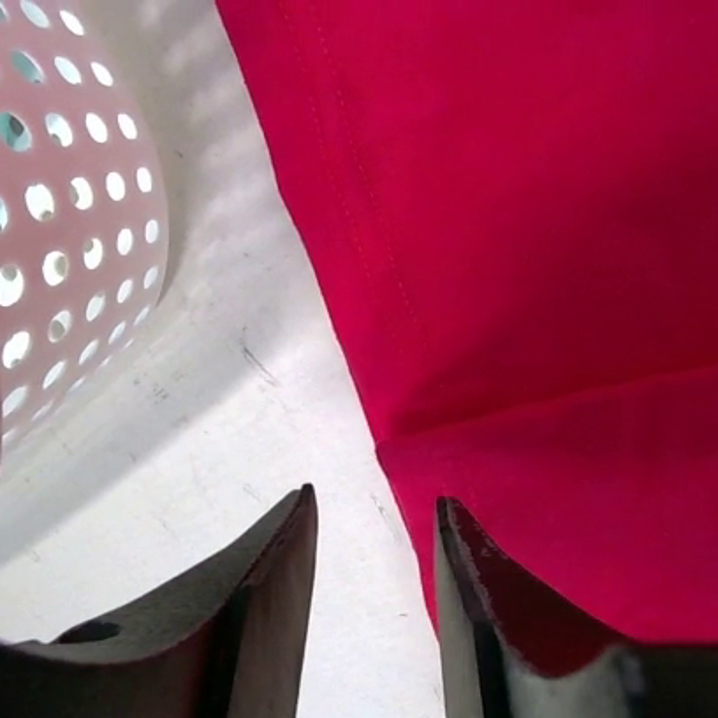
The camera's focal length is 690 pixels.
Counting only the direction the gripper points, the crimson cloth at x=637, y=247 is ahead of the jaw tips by 3.7 cm.
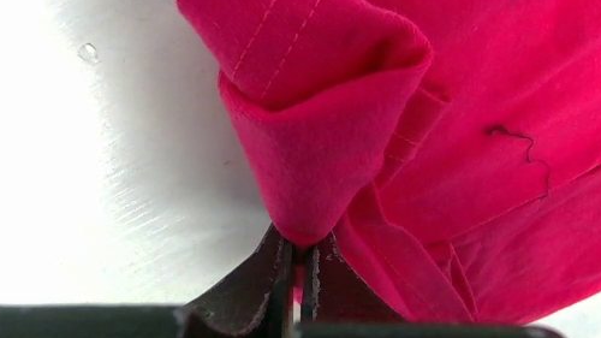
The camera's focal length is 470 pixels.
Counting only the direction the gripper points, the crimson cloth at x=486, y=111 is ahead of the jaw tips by 2.9 cm.
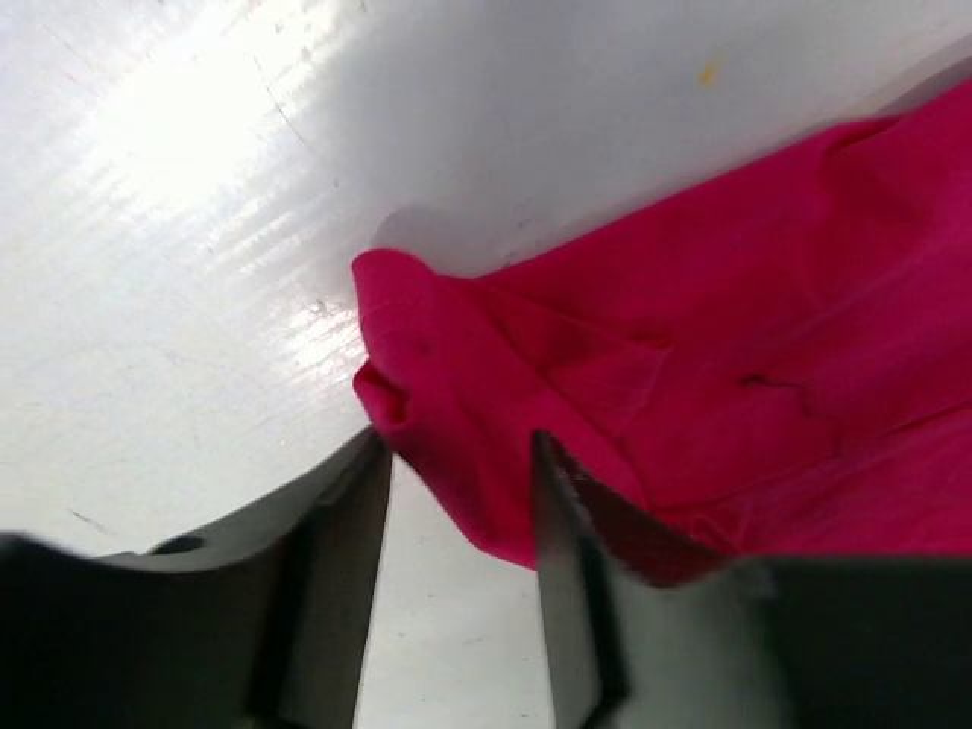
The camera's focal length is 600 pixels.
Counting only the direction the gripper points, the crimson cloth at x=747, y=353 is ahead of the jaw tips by 3.0 cm.
